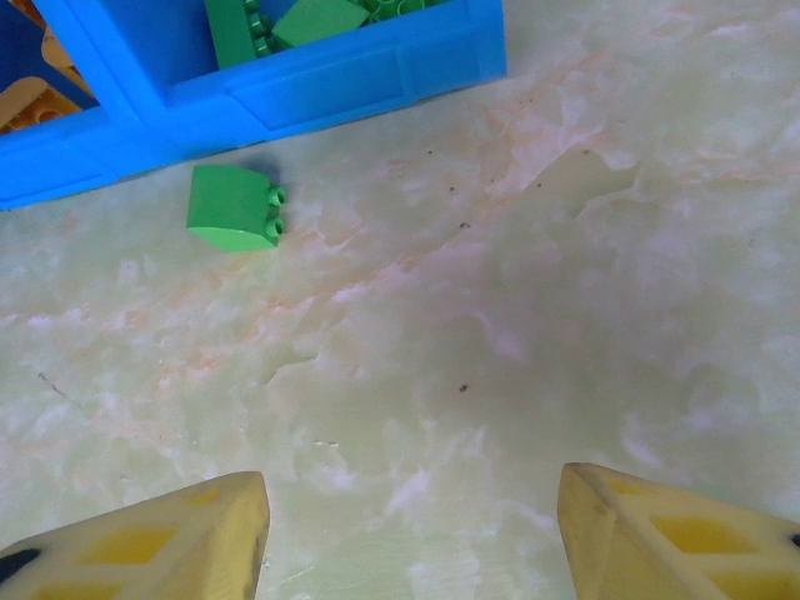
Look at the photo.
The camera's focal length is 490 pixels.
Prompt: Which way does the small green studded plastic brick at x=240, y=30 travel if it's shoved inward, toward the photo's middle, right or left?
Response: right

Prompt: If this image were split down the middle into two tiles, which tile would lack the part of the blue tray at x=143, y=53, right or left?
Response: right

